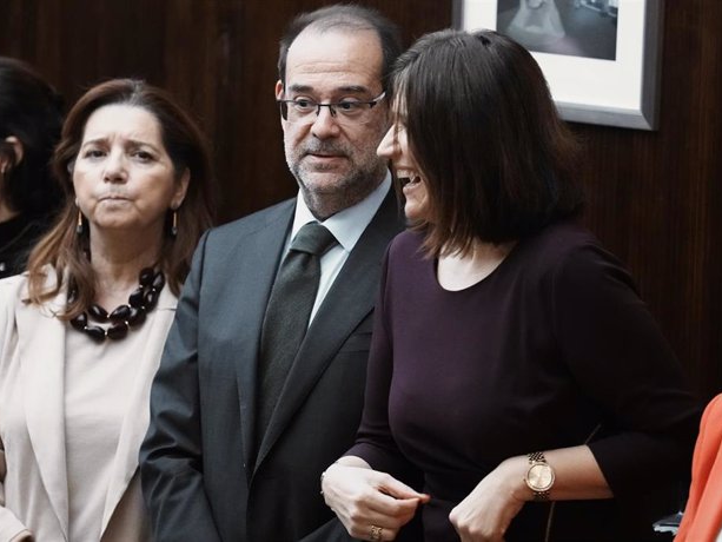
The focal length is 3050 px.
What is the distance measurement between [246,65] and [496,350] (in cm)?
330

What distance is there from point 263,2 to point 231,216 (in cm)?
63

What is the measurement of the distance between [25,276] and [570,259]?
2.49 meters

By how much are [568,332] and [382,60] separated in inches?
63.8

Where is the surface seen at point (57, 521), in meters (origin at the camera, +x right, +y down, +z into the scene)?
(-0.71, 0.58, 7.11)

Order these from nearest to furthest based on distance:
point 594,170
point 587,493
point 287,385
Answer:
point 587,493, point 287,385, point 594,170

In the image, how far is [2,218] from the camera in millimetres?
8365

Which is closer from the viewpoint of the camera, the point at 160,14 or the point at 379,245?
the point at 379,245

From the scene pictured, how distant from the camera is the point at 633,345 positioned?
5368 millimetres

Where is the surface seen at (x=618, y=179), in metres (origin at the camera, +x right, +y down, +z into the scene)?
(0.63, -0.22, 7.48)

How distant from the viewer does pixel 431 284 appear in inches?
229

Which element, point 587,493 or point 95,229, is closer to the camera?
point 587,493

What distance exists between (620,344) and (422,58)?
0.68 meters

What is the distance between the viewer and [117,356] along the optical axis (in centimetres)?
732

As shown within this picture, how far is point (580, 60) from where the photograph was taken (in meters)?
7.46

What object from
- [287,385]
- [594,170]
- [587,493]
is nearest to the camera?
[587,493]

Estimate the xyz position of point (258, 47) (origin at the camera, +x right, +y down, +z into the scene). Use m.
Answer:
(-0.29, -0.63, 8.60)

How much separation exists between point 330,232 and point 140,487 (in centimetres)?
81

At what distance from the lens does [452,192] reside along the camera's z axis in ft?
18.3

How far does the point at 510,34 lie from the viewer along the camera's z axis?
7.60 metres

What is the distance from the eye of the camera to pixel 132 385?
7206 mm

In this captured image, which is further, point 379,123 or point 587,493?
point 379,123

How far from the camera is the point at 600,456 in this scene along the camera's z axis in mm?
5392
